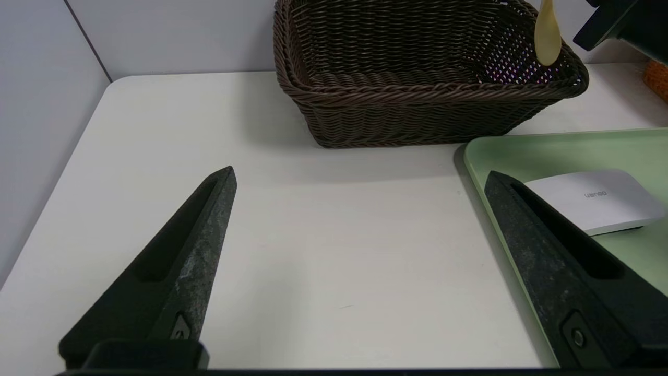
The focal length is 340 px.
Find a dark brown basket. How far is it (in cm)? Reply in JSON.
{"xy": [407, 72], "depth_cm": 46.1}
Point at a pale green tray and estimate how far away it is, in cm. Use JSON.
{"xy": [529, 157], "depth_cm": 37.9}
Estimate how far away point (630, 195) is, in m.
0.31
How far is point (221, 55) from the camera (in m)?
0.45
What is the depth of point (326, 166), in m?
0.36
